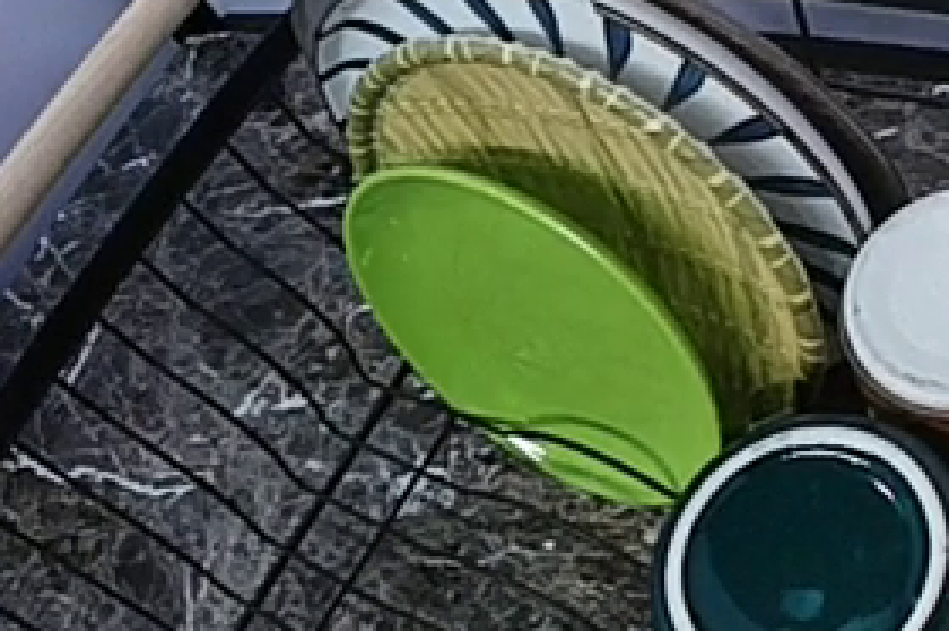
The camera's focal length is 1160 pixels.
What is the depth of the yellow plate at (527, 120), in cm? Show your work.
Physical size ≈ 15.6 cm
Opposite edges: (383, 55), (821, 357)
Apparent size = √((821 − 383)² + (357 − 55)²) = 532 px
Depth = focal length × physical size / apparent size = 1160 × 15.6 / 532 = 34.0 cm
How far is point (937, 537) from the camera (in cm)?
24.2
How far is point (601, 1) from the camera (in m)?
0.274
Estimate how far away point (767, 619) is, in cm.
25.7
